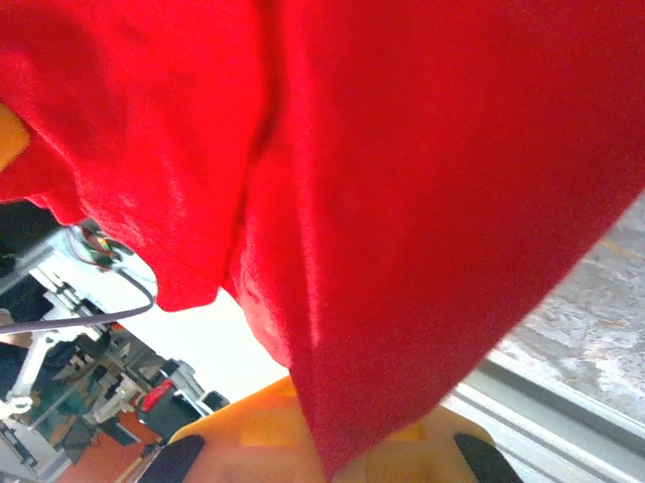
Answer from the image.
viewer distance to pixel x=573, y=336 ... 11.7 cm
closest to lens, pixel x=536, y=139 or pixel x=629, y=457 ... pixel x=536, y=139
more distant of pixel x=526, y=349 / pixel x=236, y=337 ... pixel x=236, y=337
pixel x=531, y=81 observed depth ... 7.5 cm
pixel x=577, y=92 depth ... 7.3 cm
